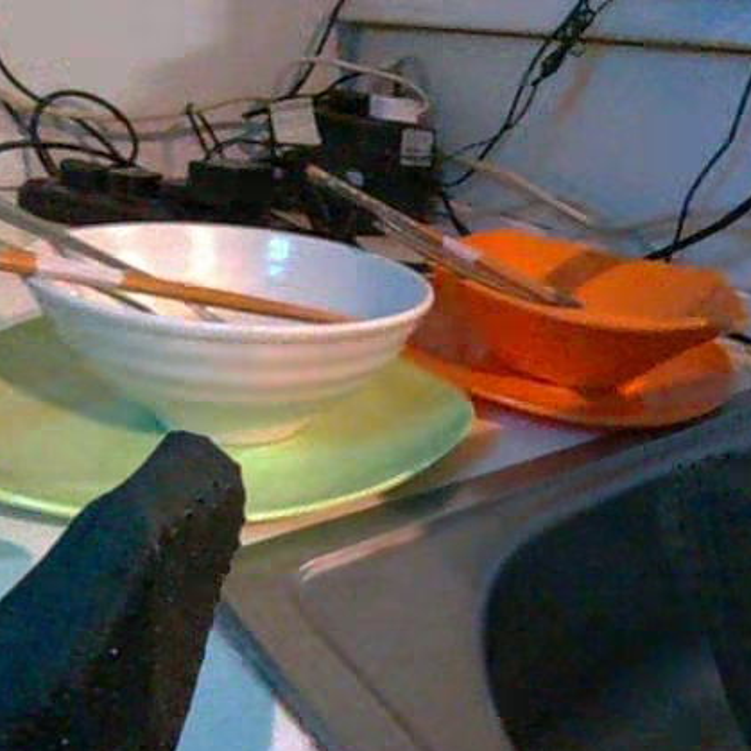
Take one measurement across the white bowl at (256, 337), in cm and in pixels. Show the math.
Physical span: about 12.3 cm
Edges: (40, 304), (391, 358)
Apparent span = sqrt((391 - 40)^2 + (358 - 304)^2) = 355 px
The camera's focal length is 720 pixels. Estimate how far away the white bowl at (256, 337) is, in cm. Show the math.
Distance from the camera = focal length * physical span / apparent span = 720 * 12.3 / 355 = 24.9 cm
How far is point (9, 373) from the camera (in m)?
0.312
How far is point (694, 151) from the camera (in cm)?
53.3
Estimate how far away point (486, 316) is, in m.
0.374
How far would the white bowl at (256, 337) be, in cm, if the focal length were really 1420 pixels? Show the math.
Distance from the camera = focal length * physical span / apparent span = 1420 * 12.3 / 355 = 49.2 cm
